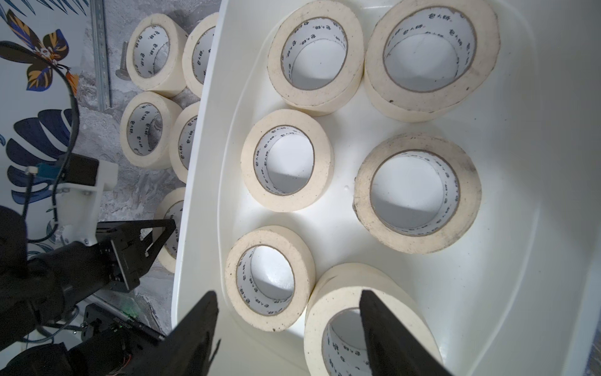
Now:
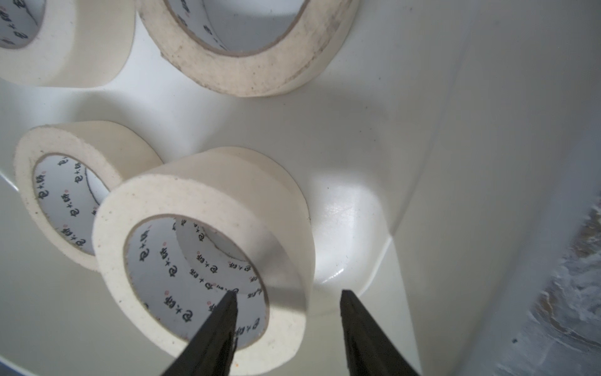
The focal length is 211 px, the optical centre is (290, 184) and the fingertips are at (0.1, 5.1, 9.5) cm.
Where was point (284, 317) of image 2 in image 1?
out of view
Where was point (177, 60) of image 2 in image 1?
[368, 226]
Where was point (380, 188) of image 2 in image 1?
[469, 320]
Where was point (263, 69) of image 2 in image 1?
[416, 243]
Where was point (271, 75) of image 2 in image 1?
[420, 248]
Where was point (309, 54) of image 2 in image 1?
[442, 245]
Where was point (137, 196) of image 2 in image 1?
[354, 295]
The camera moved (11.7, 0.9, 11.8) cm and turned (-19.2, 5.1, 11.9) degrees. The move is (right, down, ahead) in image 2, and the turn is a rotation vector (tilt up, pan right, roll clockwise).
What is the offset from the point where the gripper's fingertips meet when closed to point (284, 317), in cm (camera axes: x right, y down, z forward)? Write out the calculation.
Same point in image 1: out of view, so can't triangulate
Depth by eye ≈ 9.3 cm
Right of the camera ≈ -0.3 cm
Down from the camera ≈ 5.5 cm
From the fingertips = (right, down, depth) - fingertips = (-0.3, 5.5, 9.3) - (0.1, 5.1, 9.5) = (-0.4, 0.4, -0.2) cm
Between the fingers? yes
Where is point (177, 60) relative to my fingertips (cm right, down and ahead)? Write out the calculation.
Same point in image 1: (368, 226)
Lens distortion: small
Without the rotation = (368, 226) rotated by (19.2, -5.1, -11.9) degrees = (347, 140)
Disparity in x = 347 - 177 = 170 px
Pixels from centre = 347 - 290 = 57 px
Depth = (focal length × move right - pixels from centre × move ahead) / disparity = (211 × 11.7 - 57 × 11.8) / 170 = (2468.7 - 672.6) / 170 = 1796.1 / 170 = 10.6 cm
Right of the camera ≈ -5.7 cm
Down from the camera ≈ -5.8 cm
From the fingertips = (right, down, depth) - fingertips = (-5.7, -5.8, 10.6) - (0.1, 5.1, 9.5) = (-5.8, -10.9, 1.1) cm
Between the fingers? no
